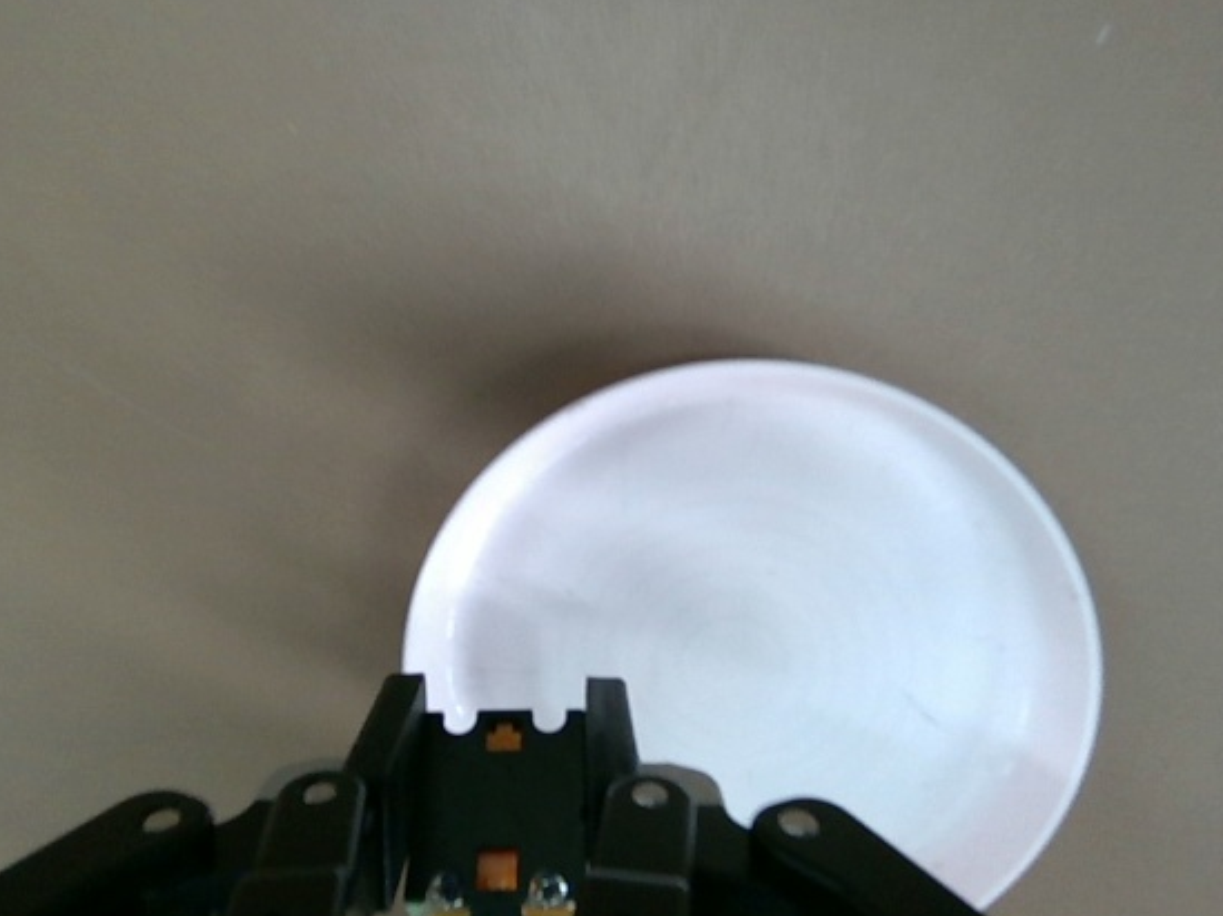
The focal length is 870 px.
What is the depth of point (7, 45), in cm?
23.2
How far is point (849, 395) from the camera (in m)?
0.217
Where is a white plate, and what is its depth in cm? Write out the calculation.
Position in the image: (836, 598)
Edge pixels: (471, 488), (1099, 702)
Apparent size = √((1099 − 471)² + (702 − 488)²) = 663 px
True size ≈ 17.4 cm
Distance = focal length × true size ÷ apparent size = 870 × 17.4 ÷ 663 = 22.8 cm
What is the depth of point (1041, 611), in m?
0.225
